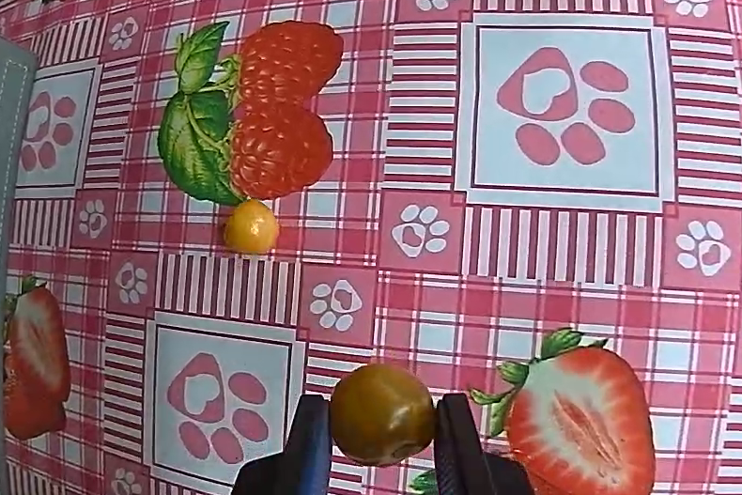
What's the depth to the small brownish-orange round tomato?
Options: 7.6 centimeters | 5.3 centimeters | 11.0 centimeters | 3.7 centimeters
11.0 centimeters
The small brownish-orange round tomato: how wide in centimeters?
2.1 centimeters
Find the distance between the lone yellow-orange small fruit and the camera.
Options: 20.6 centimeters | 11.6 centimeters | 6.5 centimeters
20.6 centimeters
